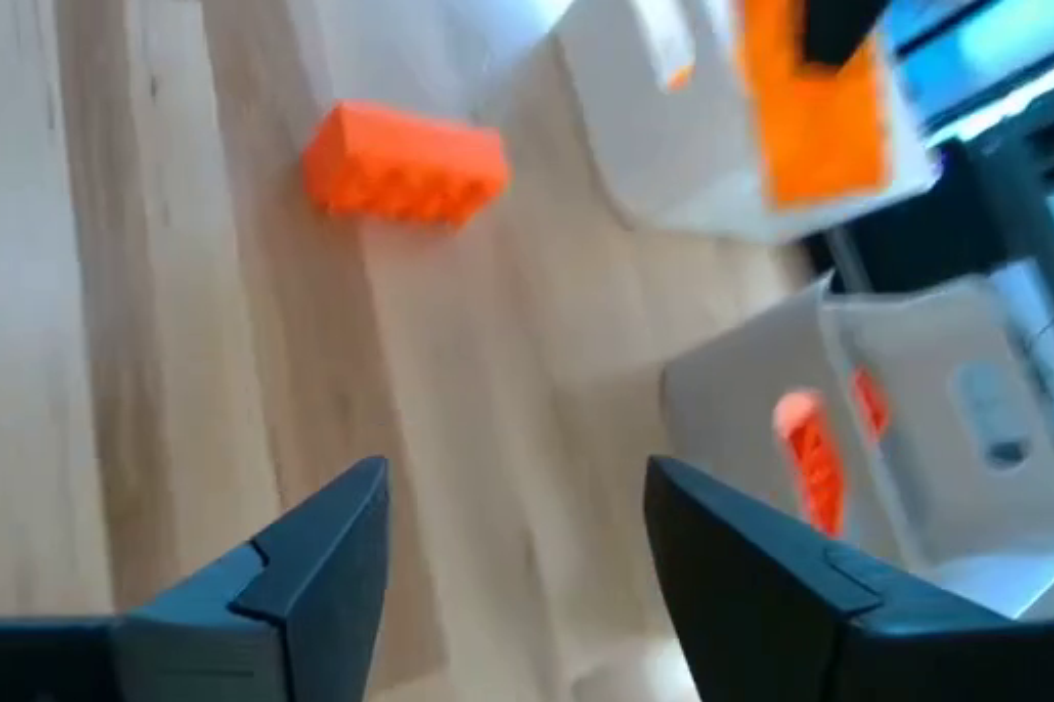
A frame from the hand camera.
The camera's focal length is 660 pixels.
how wide the orange-red studded block @ (398, 164) is? Reply in plain English. Roughly 3.6 cm.
What is the real-world size of the orange-red studded block @ (398, 164) at its longest? Reply in plain English. Estimated 7.2 cm.
The orange-red studded block @ (398, 164) is how far from the camera? Reply in plain English. Estimated at 21.4 cm.
